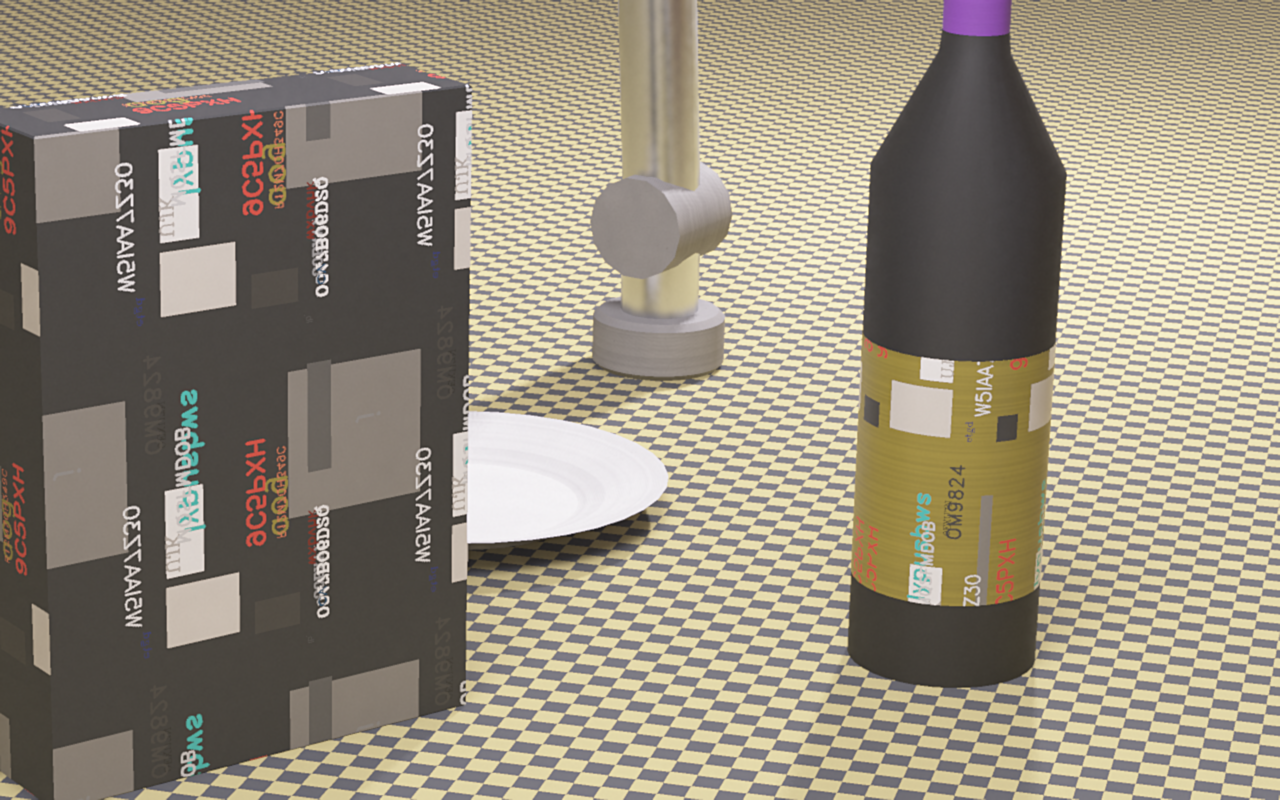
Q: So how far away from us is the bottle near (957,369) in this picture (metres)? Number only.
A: 1.40
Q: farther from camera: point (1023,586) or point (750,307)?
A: point (750,307)
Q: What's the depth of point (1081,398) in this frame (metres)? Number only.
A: 1.90
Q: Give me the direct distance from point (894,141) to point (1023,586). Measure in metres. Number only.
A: 0.21
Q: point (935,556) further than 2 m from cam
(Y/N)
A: N.
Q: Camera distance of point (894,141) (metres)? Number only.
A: 1.41
